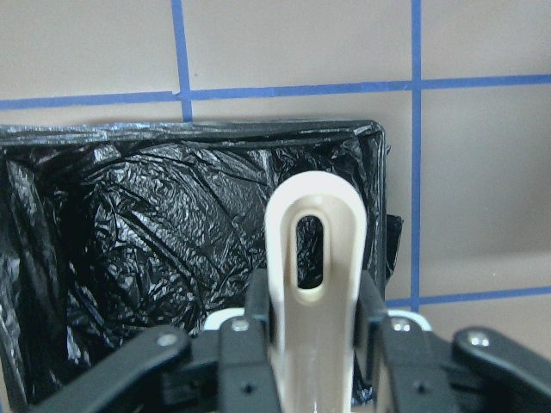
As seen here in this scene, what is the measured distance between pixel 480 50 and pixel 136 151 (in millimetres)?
360

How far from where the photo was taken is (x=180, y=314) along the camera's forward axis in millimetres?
416

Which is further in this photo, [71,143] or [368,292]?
[71,143]

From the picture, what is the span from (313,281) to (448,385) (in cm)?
34.0

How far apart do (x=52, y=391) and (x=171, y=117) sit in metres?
0.28

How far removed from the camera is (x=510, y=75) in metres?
0.41

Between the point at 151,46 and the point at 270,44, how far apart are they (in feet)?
0.38

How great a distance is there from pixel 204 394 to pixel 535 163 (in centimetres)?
45.3

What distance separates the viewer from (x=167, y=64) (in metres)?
0.39

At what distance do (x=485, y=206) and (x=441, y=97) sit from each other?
0.424 feet

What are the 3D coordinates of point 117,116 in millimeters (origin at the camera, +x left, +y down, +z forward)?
(158, -87, 390)

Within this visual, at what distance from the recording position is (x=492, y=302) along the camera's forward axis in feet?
1.49

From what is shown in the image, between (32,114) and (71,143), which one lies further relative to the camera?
(32,114)

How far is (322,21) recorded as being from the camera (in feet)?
1.28

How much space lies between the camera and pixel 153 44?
15.05 inches

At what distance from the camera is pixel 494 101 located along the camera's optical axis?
1.367ft

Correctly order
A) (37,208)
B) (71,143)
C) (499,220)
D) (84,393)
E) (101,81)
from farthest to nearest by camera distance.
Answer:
(499,220) > (101,81) > (37,208) > (71,143) > (84,393)

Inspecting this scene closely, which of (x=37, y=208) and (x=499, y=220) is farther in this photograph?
(x=499, y=220)

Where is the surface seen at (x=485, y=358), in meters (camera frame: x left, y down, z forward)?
(-0.050, 0.037, 0.096)

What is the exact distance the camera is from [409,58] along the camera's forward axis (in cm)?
40.3

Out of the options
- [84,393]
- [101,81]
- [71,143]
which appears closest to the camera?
[84,393]

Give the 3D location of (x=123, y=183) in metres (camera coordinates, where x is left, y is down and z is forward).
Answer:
(0.151, -0.021, 0.387)

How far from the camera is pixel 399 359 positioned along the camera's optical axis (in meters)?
0.09
